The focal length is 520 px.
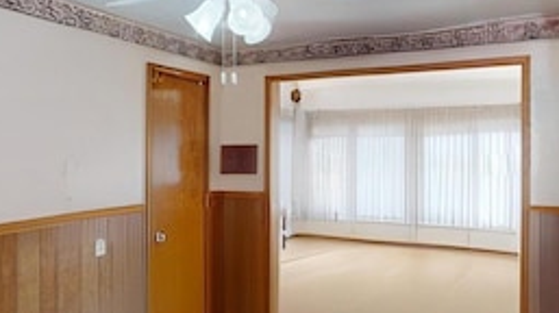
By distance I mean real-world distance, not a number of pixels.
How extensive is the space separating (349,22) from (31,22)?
1.95 metres

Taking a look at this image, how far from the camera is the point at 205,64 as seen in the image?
4465 millimetres

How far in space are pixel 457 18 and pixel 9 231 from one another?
3.02 m

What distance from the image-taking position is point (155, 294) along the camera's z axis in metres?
3.84

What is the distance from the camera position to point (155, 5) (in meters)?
3.37

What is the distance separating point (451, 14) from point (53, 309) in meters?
3.08

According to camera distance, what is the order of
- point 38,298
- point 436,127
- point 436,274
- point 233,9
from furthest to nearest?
point 436,127 → point 436,274 → point 38,298 → point 233,9

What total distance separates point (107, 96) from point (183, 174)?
965 mm

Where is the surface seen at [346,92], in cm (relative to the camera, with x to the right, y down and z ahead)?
(115, -102, 878)

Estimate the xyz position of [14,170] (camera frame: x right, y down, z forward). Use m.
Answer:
(-1.44, 0.10, 2.89)

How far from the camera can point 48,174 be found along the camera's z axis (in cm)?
309

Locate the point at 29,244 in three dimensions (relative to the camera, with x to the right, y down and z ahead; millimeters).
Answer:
(-1405, 514, 2944)

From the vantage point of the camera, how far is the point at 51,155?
10.2 ft

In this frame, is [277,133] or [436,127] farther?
[436,127]

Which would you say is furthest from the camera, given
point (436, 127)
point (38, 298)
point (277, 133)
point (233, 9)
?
point (436, 127)

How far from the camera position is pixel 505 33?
3562 mm

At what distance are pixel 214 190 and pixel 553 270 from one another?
8.89 ft

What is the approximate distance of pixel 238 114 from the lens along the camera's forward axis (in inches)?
176

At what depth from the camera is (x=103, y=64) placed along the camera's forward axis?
3498mm

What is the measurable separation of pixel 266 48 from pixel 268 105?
0.45 meters

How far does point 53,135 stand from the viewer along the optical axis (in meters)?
3.12

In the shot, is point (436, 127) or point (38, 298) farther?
point (436, 127)

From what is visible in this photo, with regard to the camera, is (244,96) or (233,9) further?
(244,96)
